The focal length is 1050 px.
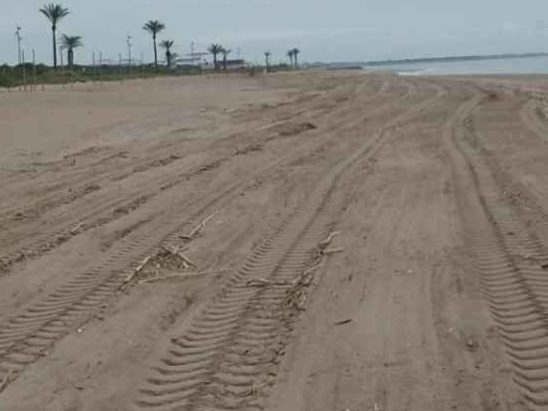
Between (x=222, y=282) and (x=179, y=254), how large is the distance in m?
1.05

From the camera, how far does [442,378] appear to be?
217 inches

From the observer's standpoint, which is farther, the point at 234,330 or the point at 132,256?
the point at 132,256

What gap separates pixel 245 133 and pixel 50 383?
16978mm

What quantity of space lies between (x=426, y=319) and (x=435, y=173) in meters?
8.18

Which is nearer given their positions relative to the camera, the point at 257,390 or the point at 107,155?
the point at 257,390

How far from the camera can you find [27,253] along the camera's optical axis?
29.8 ft

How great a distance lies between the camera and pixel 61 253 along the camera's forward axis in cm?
912

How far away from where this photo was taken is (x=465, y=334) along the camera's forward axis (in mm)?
6361

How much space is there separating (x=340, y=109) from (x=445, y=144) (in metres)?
11.1

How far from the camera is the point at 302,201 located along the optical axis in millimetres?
12098

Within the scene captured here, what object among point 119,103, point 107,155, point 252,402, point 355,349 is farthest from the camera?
point 119,103

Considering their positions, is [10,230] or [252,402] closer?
[252,402]

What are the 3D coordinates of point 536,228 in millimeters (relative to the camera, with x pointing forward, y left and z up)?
(10091, -2419, -223)

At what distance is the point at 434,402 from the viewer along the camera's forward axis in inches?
202

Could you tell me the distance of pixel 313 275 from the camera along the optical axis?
26.6ft

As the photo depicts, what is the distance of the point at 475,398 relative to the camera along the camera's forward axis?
5189 millimetres

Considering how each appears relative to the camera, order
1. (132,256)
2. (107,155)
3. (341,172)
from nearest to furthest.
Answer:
(132,256)
(341,172)
(107,155)

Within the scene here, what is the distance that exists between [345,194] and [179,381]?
7.37 metres

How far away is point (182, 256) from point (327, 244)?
139 centimetres

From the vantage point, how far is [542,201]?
39.0ft

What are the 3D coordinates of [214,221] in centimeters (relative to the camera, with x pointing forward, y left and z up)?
(1073, 62, -17)

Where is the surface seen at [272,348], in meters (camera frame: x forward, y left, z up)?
(6.07, 0.01, -0.83)
